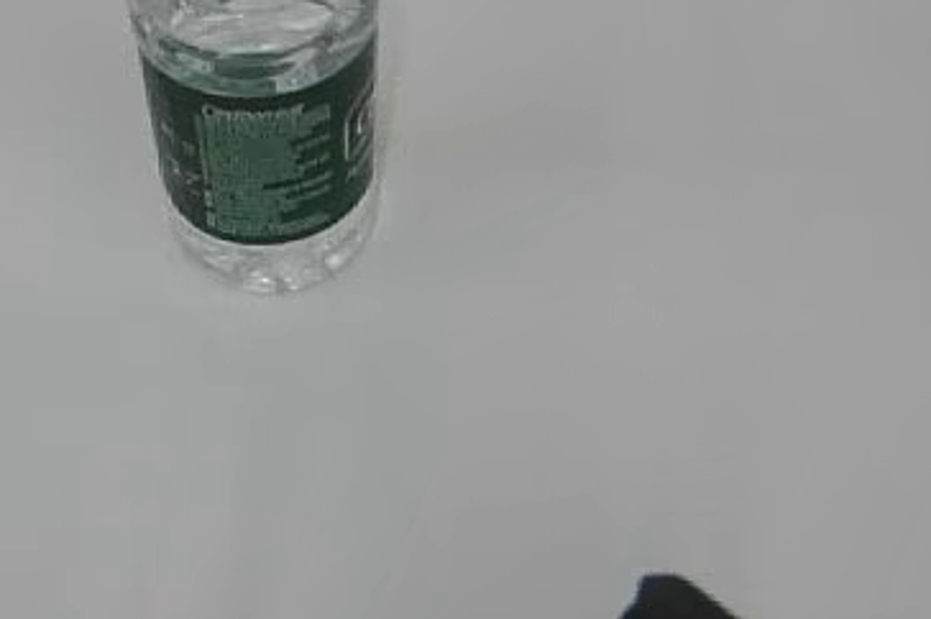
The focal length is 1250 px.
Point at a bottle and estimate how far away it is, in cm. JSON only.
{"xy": [251, 44], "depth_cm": 27.5}
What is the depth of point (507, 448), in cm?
31.8
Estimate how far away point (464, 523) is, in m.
0.307
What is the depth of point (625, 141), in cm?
37.4
